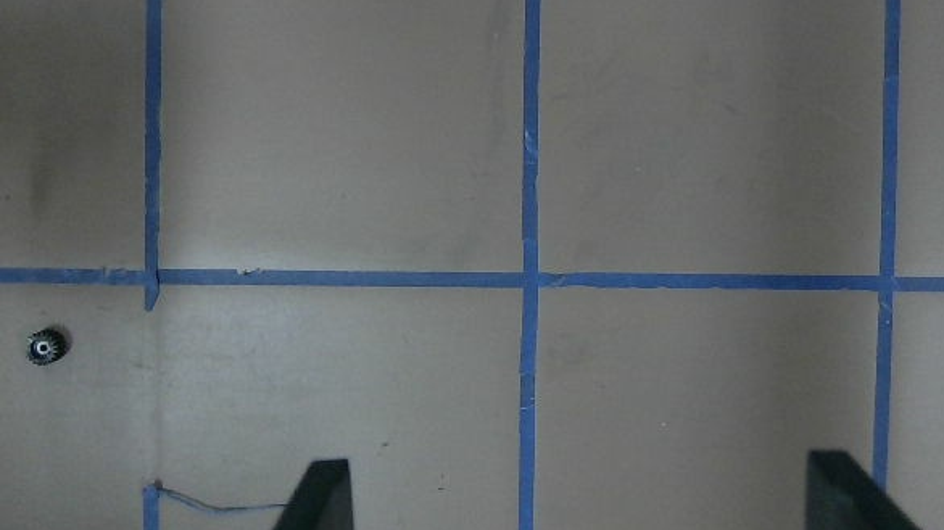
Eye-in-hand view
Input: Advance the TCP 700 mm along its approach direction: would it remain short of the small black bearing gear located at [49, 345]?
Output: no
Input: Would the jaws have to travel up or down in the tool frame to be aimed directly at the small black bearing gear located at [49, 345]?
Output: down
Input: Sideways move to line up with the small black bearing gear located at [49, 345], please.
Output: 315 mm to the left
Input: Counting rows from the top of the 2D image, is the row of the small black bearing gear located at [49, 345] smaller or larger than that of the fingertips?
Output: smaller
